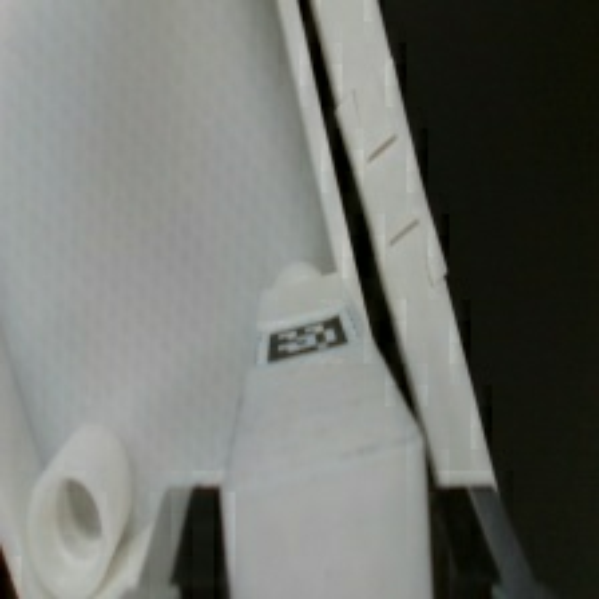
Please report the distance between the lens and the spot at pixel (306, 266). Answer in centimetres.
18.2cm
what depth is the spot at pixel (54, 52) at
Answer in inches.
6.9in
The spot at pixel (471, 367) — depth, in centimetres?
18.8cm
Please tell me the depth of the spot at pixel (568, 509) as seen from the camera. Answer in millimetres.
196mm
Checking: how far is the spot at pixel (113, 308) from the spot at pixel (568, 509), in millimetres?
213mm
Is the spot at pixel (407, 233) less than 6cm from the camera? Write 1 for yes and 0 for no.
0
